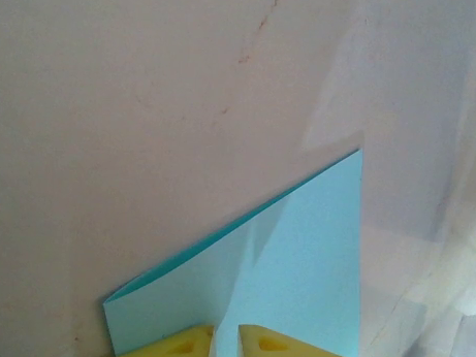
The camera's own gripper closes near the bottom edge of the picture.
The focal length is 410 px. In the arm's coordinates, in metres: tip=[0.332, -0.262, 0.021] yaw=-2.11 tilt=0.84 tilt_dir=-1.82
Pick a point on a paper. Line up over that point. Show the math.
Paper: pixel (281, 269)
Where the gripper would land: (211, 338)
Gap right in the picture ≈ 0.028 m
Gap up in the picture ≈ 0.008 m
Picture right, in the arm's axes = (cos(yaw), sin(yaw)) = (cos(-2.11), sin(-2.11)) = (-0.513, -0.858)
Picture up, in the arm's axes = (-sin(yaw), cos(yaw)) = (0.858, -0.513)
Move = gap right × picture right + gap up × picture up = 0.028 × (-0.513, -0.858) + 0.008 × (0.858, -0.513) = (-0.007, -0.028) m
Target = tip + move = (0.332, -0.262) + (-0.007, -0.028) = (0.325, -0.290) m
Distance to move = √((-0.007)² + (-0.028)²) = 0.029 m
Lined up already (within 0.02 m)? 0.029 ≥ 0.02, so no
